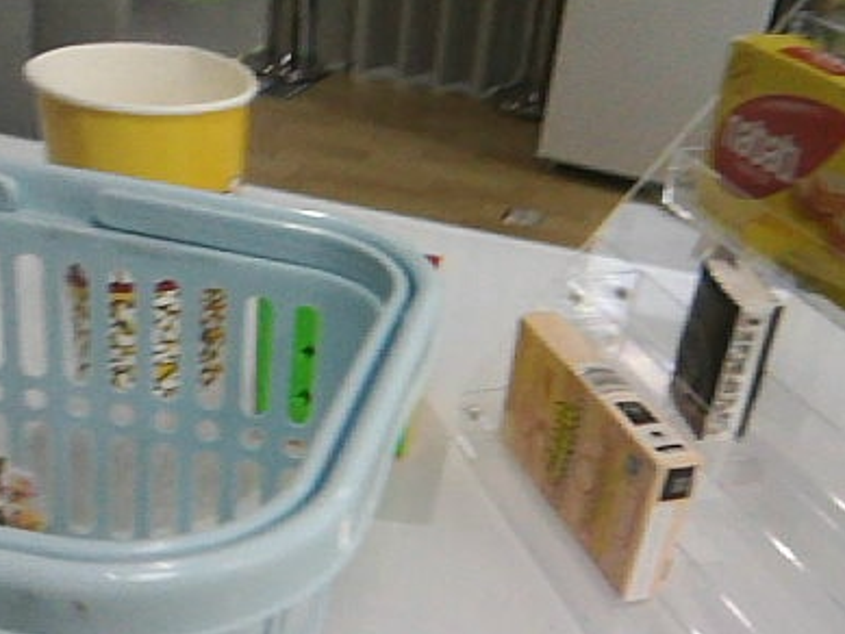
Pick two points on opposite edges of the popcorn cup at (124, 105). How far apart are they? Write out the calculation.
Actual size ≈ 10.4 cm
Endpoints: (36, 90), (248, 126)
Size in pixels = √((248 − 36)² + (126 − 90)²) = 215 px
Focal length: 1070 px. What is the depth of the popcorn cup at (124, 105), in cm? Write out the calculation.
Depth = focal length × actual size / size in pixels = 1070 × 10.4 / 215 = 51.8 cm
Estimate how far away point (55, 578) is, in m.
0.23
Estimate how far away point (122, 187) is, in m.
0.41
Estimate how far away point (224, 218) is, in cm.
40.6
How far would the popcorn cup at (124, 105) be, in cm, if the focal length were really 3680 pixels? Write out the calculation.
Depth = focal length × actual size / size in pixels = 3680 × 10.4 / 215 = 178.0 cm
